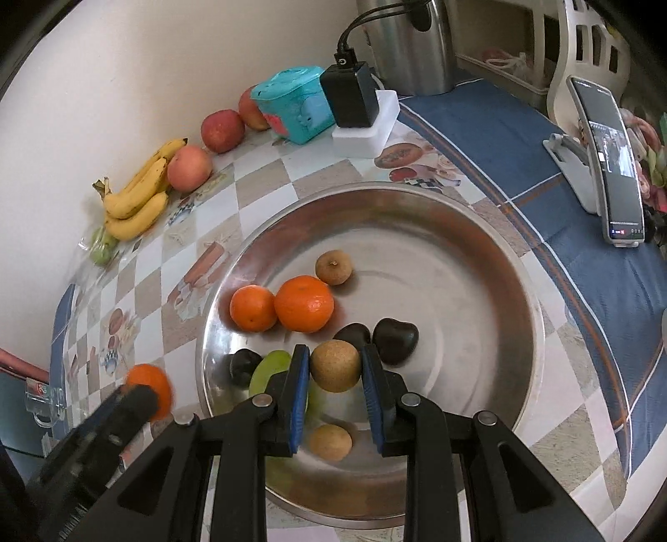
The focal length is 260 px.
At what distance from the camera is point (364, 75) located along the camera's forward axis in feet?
0.58

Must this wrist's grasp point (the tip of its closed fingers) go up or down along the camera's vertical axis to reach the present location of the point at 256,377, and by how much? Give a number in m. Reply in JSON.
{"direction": "down", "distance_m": 0.022}

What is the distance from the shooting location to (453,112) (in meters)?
0.24

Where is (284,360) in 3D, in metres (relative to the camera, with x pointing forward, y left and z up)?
(0.159, 0.031, -0.048)

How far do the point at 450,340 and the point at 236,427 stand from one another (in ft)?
0.46

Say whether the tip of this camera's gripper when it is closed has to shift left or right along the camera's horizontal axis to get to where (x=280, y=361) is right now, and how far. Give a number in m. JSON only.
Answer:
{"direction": "left", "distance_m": 0.034}

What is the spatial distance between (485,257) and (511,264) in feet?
0.07

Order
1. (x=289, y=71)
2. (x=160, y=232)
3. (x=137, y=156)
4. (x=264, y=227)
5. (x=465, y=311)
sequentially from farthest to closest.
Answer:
1. (x=137, y=156)
2. (x=160, y=232)
3. (x=289, y=71)
4. (x=264, y=227)
5. (x=465, y=311)

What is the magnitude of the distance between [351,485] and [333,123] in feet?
1.25

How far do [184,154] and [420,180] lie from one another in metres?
0.32

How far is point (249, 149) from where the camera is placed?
0.33 metres

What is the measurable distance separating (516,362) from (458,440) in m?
0.09

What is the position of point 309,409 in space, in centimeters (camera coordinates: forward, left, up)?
(16.6, 1.6, -8.7)

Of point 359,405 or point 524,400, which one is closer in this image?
point 524,400

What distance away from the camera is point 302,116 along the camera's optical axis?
0.827 ft

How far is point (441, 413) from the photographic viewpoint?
7.1 centimetres

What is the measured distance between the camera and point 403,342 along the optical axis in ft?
0.47

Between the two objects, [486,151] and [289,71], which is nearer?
[486,151]

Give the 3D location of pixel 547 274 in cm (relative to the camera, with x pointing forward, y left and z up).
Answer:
(14.5, -16.5, 0.9)

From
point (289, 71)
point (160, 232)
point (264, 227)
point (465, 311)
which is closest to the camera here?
point (465, 311)

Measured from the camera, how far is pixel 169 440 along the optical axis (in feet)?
0.18

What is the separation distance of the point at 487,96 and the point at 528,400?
15.38 inches

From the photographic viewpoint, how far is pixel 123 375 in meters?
0.24

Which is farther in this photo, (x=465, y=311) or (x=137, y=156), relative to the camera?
(x=137, y=156)

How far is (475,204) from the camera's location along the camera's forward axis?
0.19 m

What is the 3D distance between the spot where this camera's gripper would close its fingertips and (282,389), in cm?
4.5

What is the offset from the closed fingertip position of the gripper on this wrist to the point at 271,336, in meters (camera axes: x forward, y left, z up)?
(0.066, 0.049, -0.003)
